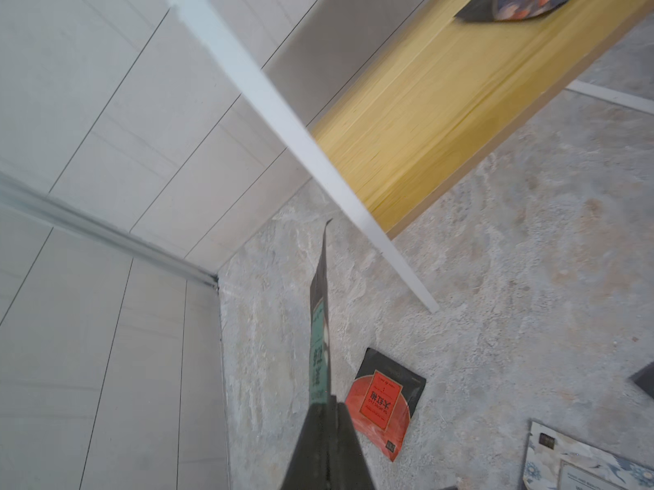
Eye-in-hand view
Question: Does pixel (x=248, y=468) fall at a range of less than 79 centimeters from the camera?
Answer: Yes.

Question: Could you estimate how far the red-label tea bag at pixel (x=382, y=404) is from the camera (cm)? Just the number.
Answer: 30.4

Question: What's the distance from my viewpoint to pixel (x=312, y=429) (cm)? Just the number.
Answer: 7.5

Question: Does pixel (x=232, y=320) lie farther from the camera than pixel (x=502, y=218)?
Answer: Yes.

Question: Please determine whether pixel (x=77, y=47) is closer to the camera than pixel (x=459, y=267).
Answer: No.

